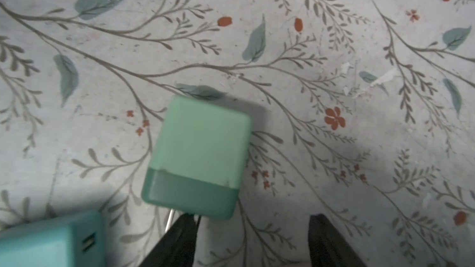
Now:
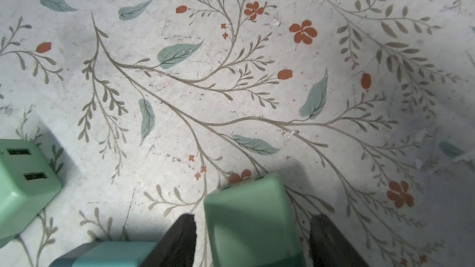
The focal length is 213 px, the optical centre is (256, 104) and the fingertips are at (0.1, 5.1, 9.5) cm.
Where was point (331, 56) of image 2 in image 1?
[266, 3]
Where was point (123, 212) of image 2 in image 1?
[45, 188]
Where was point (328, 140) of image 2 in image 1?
[271, 79]
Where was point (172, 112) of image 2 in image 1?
[100, 67]
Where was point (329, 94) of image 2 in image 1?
[267, 38]
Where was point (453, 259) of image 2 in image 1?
[377, 163]
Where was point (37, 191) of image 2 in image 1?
out of view
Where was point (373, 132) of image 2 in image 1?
[309, 69]
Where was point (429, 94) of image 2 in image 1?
[348, 33]
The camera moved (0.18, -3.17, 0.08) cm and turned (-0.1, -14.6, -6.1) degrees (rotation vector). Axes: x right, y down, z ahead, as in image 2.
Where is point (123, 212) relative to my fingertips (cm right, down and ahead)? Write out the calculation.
Same point in image 1: (45, 188)
Lens distortion: small
Corrected for the turn = (45, 188) rotated by (0.1, 14.6, 6.1) degrees = (127, 156)
Disparity in y = 156 − 212 = -56 px
Pixels from centre = 156 − 104 = 52 px
Depth = (focal length × move down − pixels from centre × move ahead) ÷ disparity = (213 × (-3.17) − 52 × 0.08) ÷ (-56) = (-675.21 − 4.16) ÷ (-56) = -679.37 ÷ (-56) = 12.1 cm
Right of the camera ≈ -7.5 cm
Down from the camera ≈ 5.7 cm
From the fingertips = (right, down, depth) − fingertips = (-7.5, 5.7, 12.1) − (0.1, 5.1, 9.5) = (-7.6, 0.6, 2.6) cm
Is that point where the fingertips would close? no
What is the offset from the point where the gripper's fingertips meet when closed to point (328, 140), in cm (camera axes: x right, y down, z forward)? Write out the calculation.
Same point in image 1: (271, 79)
Lens distortion: small
Corrected for the turn = (271, 79) rotated by (0.1, 14.6, 6.1) degrees = (331, 82)
Disparity in y = 82 − 140 = -58 px
Pixels from centre = 82 − 104 = -22 px
Depth = (focal length × move down − pixels from centre × move ahead) ÷ disparity = (213 × (-3.17) − (-22) × 0.08) ÷ (-58) = (-675.21 − (-1.76)) ÷ (-58) = -673.45 ÷ (-58) = 11.6 cm
Right of the camera ≈ 3.9 cm
Down from the camera ≈ 1.8 cm
From the fingertips = (right, down, depth) − fingertips = (3.9, 1.8, 11.6) − (0.1, 5.1, 9.5) = (3.8, -3.3, 2.1) cm
Is that point where the fingertips would close? no
